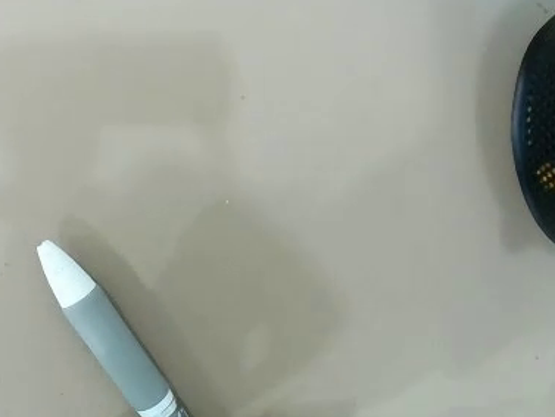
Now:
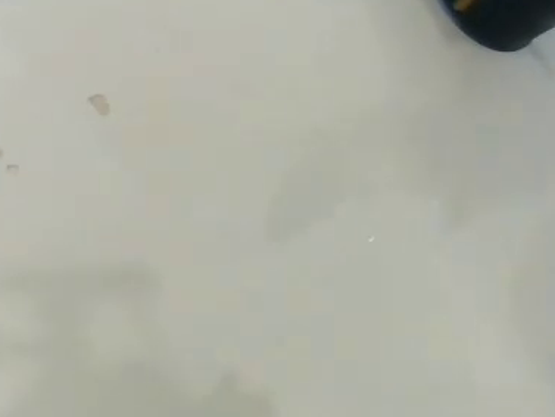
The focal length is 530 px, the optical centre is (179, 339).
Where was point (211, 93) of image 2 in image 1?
[24, 361]
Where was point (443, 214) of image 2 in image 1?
out of view
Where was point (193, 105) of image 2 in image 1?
out of view
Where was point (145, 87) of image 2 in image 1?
out of view
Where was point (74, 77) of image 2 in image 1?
out of view
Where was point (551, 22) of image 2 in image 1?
out of view
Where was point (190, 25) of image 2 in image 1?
out of view
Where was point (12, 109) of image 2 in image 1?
out of view
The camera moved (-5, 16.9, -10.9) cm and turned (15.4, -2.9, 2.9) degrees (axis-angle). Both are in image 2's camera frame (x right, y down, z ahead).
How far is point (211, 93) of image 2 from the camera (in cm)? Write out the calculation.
Match in image 1: (24, 361)
Lens distortion: too large to triangulate
Estimated depth ≈ 24.7 cm
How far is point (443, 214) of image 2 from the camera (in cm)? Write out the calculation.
Match in image 1: out of view, so can't triangulate
Estimated depth ≈ 25.7 cm
